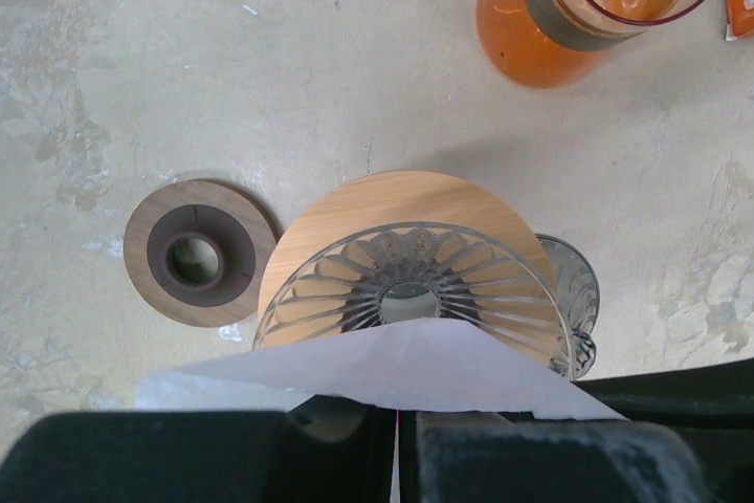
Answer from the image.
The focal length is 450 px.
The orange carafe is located 19.1 cm from the end effector's fingertips.
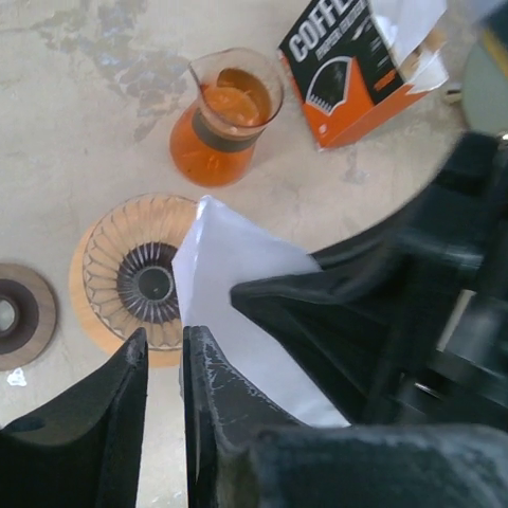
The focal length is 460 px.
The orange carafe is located 26.4 cm from the end effector's fingertips.
